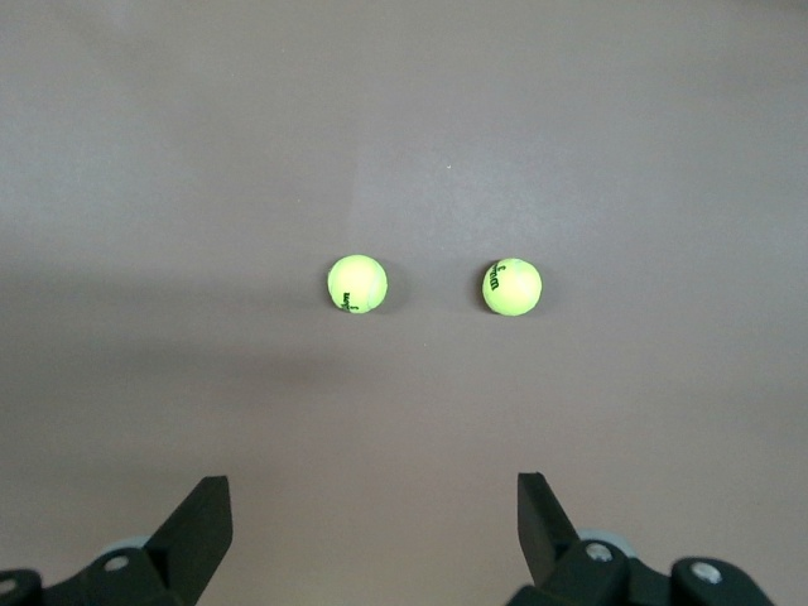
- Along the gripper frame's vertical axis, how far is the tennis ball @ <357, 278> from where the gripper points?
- Move the gripper 4.5 cm up.
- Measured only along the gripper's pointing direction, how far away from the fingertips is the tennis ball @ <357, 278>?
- Around 38.2 cm forward.
